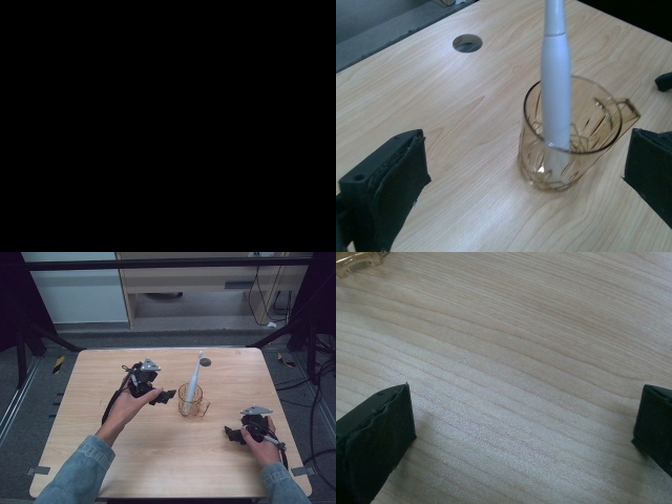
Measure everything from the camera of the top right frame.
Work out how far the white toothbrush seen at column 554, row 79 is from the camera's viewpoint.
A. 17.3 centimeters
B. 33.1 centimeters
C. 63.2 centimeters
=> A.
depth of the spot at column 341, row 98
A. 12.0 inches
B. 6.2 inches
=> A.
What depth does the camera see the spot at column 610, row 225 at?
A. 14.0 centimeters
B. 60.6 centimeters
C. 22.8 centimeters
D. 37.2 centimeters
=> C.
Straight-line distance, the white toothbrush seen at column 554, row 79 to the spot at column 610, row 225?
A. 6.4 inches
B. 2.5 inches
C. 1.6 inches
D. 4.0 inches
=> A.
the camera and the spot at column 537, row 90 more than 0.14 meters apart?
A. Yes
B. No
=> A.
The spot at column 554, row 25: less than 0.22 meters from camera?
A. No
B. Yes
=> B.
